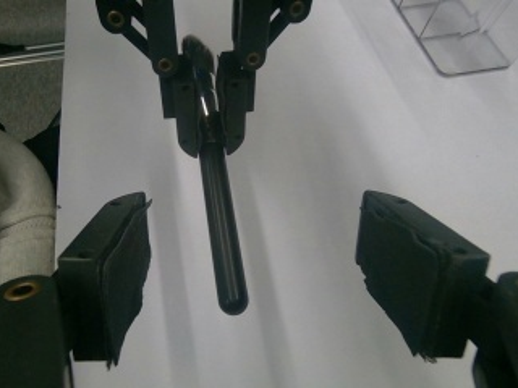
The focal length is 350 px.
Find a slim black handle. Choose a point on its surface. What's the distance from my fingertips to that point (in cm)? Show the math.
Where the fingertips would meet: pixel (250, 214), depth ≈ 11.2 cm
Slim black handle: pixel (229, 272), depth ≈ 13.4 cm
Ahead = object depth - fingertip depth = 13.4 - 11.2 = 2.2 cm
Right of the fingertips ≈ -0.6 cm
Down from the fingertips ≈ 2.3 cm
Distance = sqrt(ahead^2 + right^2 + down^2) = sqrt(2.2^2 + (-0.6)^2 + 2.3^2) = 3.2 cm
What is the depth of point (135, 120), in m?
0.252
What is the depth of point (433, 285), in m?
0.070
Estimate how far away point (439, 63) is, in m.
0.268
